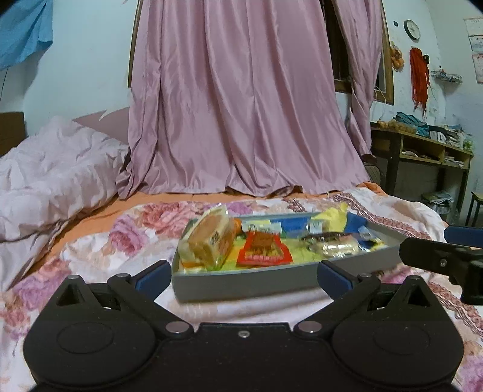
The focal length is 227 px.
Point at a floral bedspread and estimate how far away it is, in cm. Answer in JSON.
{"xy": [121, 241], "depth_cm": 41.3}
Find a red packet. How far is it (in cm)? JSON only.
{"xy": [263, 249], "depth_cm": 36.5}
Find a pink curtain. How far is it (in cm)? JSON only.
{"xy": [242, 106], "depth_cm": 87.7}
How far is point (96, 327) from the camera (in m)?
0.051
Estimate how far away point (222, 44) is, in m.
0.824
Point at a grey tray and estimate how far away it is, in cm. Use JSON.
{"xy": [250, 282], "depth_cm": 24.3}
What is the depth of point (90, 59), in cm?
92.6
